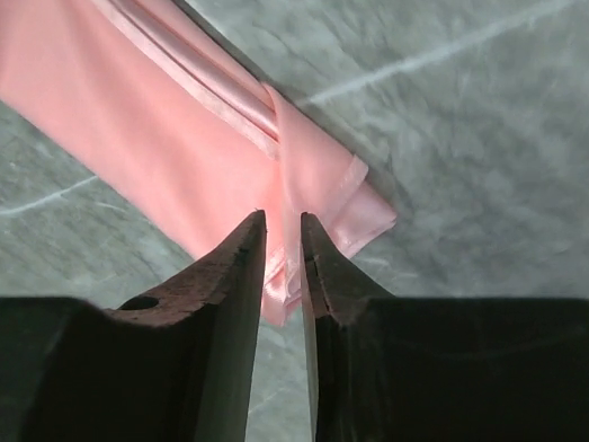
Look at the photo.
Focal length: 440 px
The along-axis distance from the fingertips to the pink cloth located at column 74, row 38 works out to 0.084 metres.
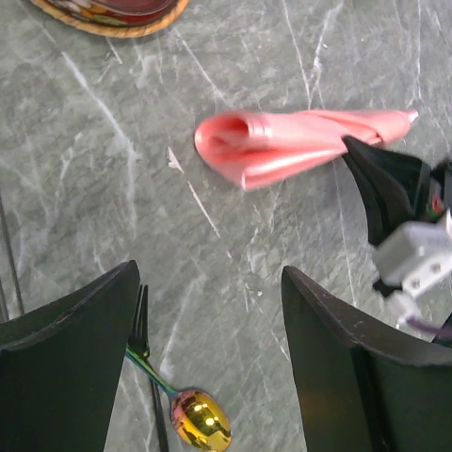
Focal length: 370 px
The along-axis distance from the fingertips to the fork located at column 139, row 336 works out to 0.048 metres.
